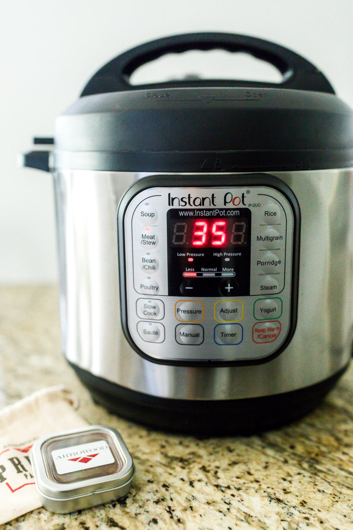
Input: In this picture, how far from the camera is the black plastic base at (x=207, y=410) in cm?
Output: 53.2 cm
Input: In this picture, how far from the camera is the black rubber trim at (x=198, y=184) in cm?
Output: 48.5 cm
Input: In this picture, how far from the camera is the digital display screen at (x=208, y=233) in cm?
Output: 49.2 cm
Input: In this picture, how far from the camera is the point at (x=200, y=434) in cm?
Output: 56.4 cm
Input: In this picture, how far from the camera is the black lid handle at (x=208, y=41) in cm?
Output: 55.8 cm
Input: In this picture, how far from the camera is the control panel at (x=209, y=272) in cm?
Output: 49.8 cm
